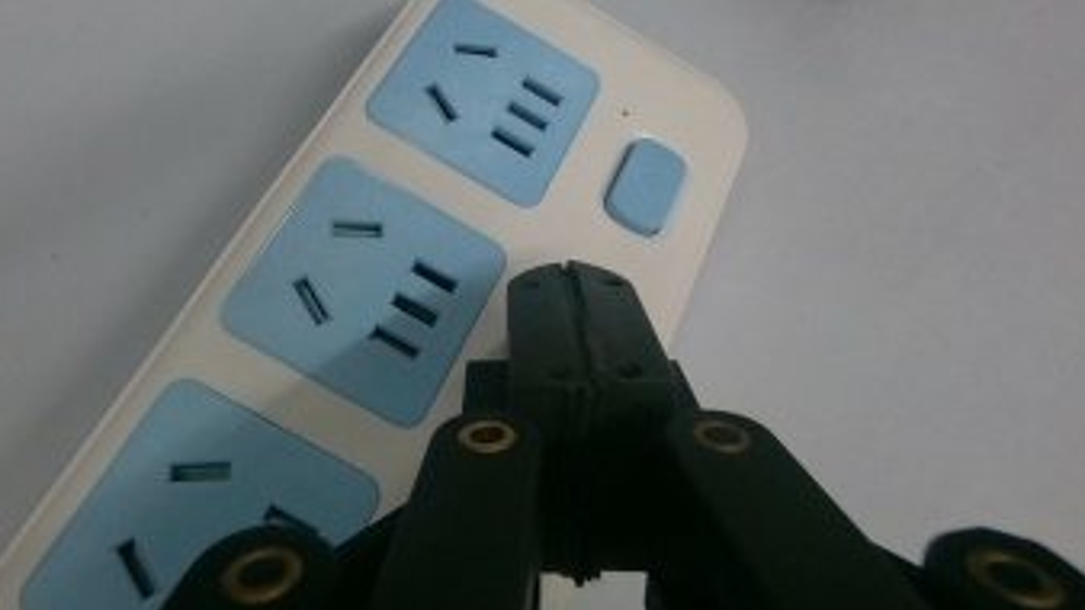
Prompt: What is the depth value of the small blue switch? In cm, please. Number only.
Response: 12.6

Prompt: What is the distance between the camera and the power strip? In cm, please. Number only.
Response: 10.8

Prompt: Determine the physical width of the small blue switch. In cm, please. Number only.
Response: 1.2

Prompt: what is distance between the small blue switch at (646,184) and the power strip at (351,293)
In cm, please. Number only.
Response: 5.6

